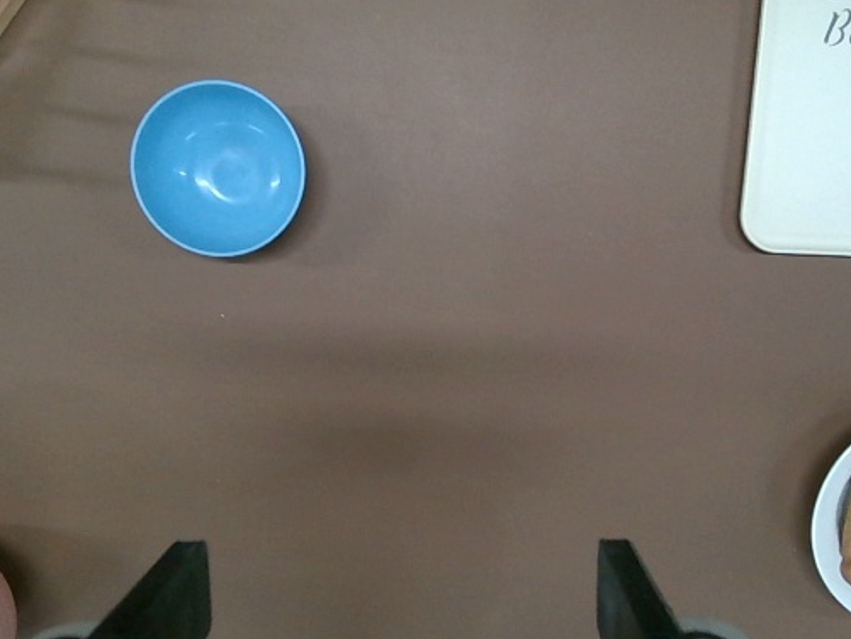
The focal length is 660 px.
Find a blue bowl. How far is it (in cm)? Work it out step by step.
Pixel: (216, 153)
Edges: (218, 80), (218, 255)
Size in the image = 255 - 80 = 175 px
Real size ~ 13.5 cm
Distance from the camera = focal length * real size / size in the image = 660 * 13.5 / 175 = 50.9 cm
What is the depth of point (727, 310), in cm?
58.9
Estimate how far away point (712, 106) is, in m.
0.563
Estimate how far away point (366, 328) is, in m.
0.581
